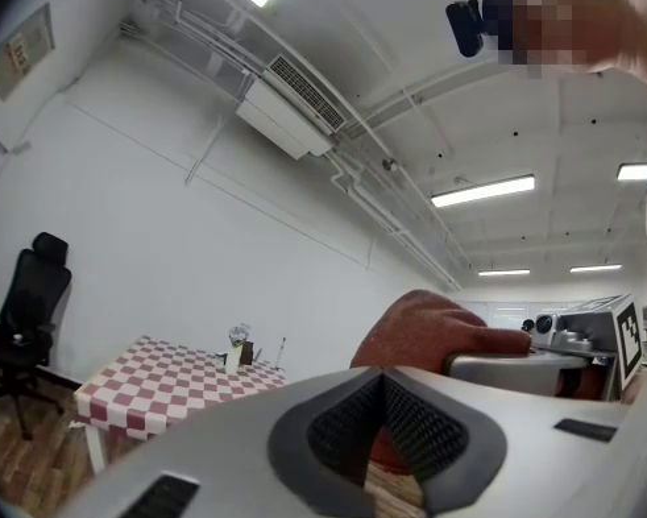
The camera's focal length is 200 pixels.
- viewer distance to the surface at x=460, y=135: 1.85 m
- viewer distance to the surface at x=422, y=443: 0.06 m
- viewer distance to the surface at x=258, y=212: 2.09 m
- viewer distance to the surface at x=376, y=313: 3.06 m
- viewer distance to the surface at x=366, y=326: 2.89 m
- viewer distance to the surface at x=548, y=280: 2.87 m
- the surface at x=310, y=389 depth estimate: 0.08 m
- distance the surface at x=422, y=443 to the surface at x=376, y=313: 3.20 m
